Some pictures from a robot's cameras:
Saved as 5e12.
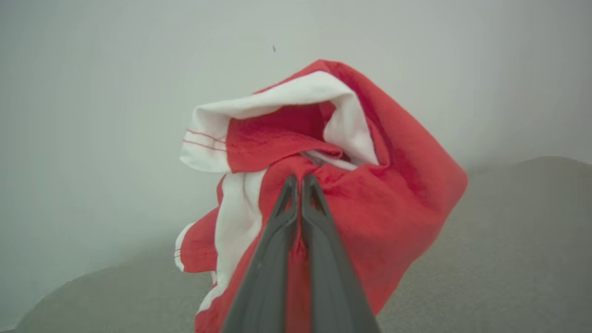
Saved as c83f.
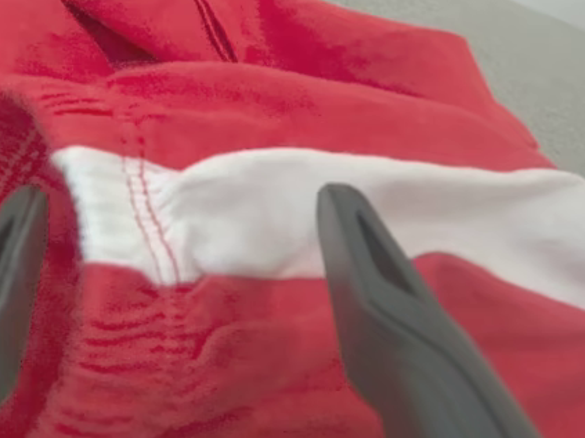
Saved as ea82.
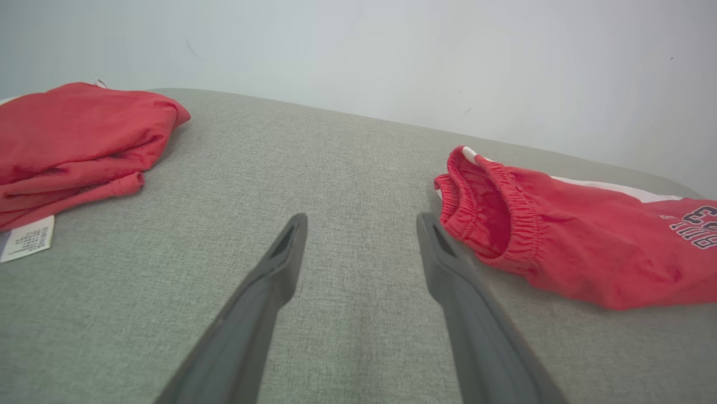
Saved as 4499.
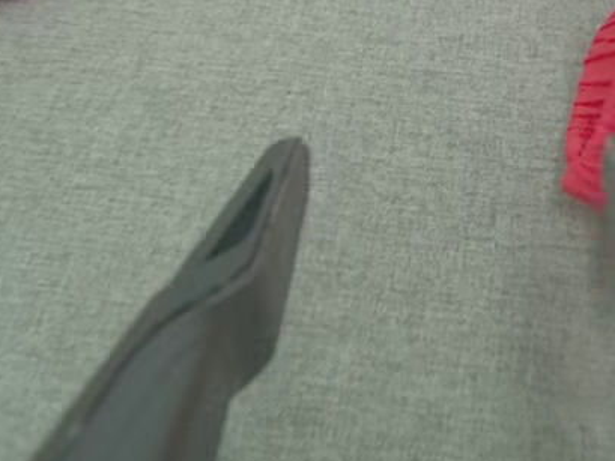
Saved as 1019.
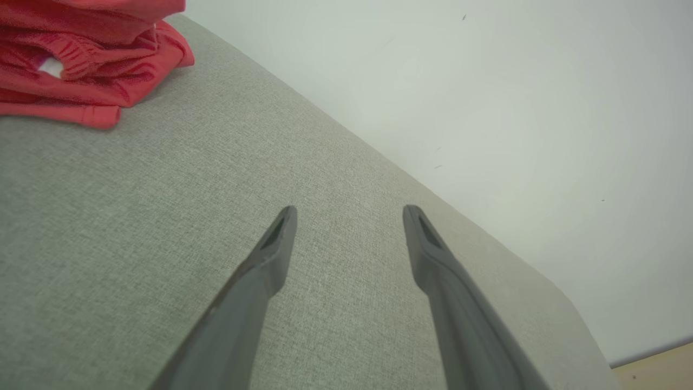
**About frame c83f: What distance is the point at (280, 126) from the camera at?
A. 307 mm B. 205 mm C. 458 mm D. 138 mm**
D

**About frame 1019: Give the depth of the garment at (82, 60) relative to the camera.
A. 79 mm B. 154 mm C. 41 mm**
B

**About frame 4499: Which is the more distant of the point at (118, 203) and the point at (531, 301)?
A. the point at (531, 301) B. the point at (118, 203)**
B

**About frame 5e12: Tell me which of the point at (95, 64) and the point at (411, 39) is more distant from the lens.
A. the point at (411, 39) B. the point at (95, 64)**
A

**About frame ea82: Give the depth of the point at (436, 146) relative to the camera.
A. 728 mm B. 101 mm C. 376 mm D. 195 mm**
C

